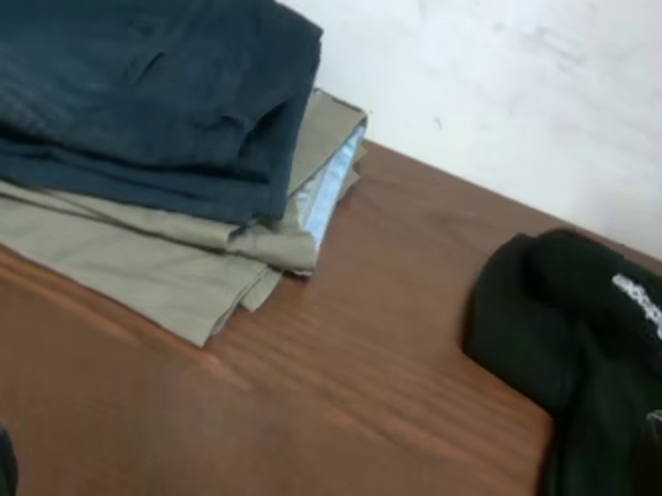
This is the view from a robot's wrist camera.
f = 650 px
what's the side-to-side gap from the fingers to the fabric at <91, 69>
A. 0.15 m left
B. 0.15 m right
A

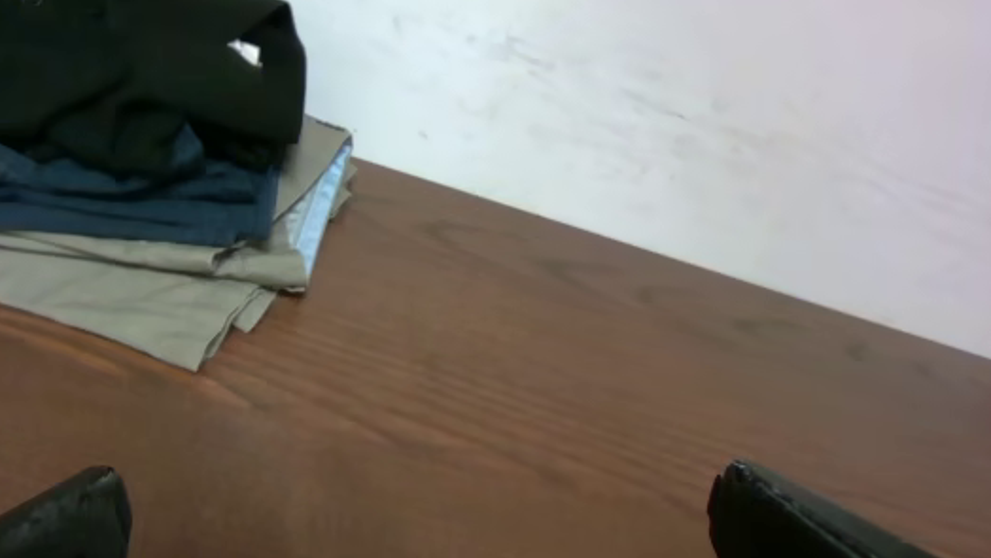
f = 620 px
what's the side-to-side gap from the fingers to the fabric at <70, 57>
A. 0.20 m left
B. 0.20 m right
A

